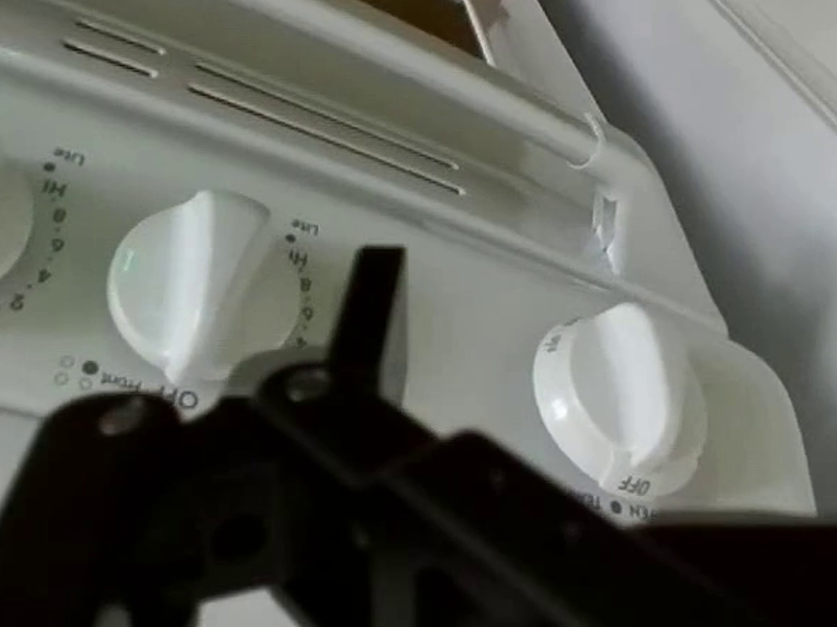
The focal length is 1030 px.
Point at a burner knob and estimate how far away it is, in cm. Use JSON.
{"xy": [623, 410], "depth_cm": 30.3}
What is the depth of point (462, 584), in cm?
8.5
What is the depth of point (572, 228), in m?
0.425
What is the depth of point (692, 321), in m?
0.416
